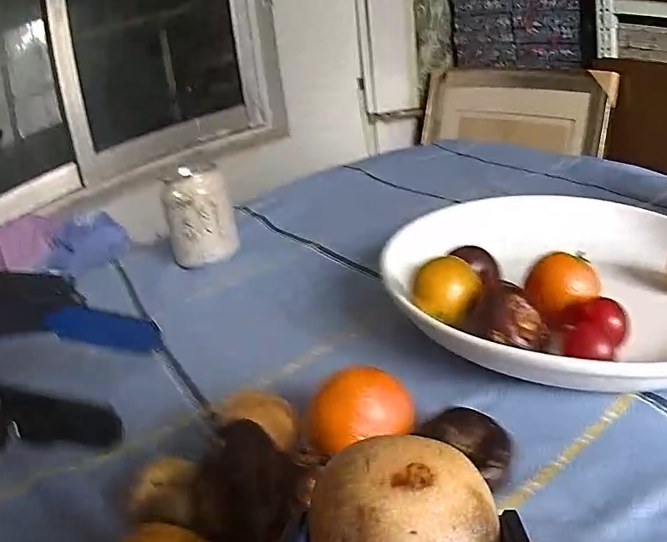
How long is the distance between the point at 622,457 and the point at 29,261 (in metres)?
1.04

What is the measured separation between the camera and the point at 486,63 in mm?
1646

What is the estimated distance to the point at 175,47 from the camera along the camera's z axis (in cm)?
139.8

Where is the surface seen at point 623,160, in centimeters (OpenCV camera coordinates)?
(76.8, -34.5, 124.0)

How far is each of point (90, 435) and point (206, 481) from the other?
0.05m

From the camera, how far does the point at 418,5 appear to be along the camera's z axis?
5.353 ft

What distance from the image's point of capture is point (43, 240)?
0.94 m

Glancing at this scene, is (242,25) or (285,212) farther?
(242,25)

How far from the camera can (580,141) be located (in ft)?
4.19

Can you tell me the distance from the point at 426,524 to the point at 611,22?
5.015 ft

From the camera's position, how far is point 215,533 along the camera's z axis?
0.16 m

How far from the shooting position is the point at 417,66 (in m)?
1.71

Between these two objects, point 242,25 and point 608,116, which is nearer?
point 608,116

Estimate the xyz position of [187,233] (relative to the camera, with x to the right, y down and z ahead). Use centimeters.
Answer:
(-13.6, -3.9, 47.2)

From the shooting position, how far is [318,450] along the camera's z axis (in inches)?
7.79

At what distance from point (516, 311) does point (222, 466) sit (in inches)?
6.18

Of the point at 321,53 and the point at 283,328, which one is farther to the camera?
the point at 321,53
